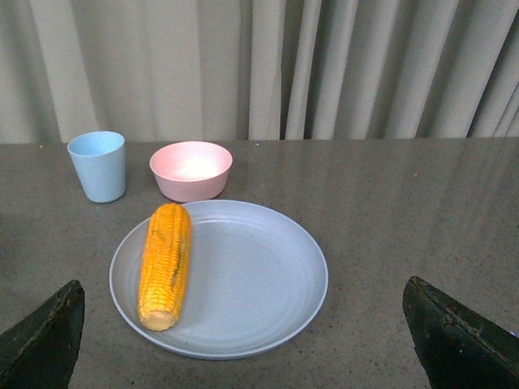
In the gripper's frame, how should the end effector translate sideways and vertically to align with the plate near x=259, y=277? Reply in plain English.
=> The sideways and vertical offset from the gripper's axis to the plate near x=259, y=277 is 4.3 cm to the right and 20.8 cm down.
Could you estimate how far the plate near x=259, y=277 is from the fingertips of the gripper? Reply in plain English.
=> The Euclidean distance from the gripper fingertips to the plate is 32.3 cm.
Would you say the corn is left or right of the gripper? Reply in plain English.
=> From the hand's current position, the corn is to the left.
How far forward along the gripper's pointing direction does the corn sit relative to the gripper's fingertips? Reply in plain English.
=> Along where the gripper points, the separation between its tips and the corn is 20.6 cm.
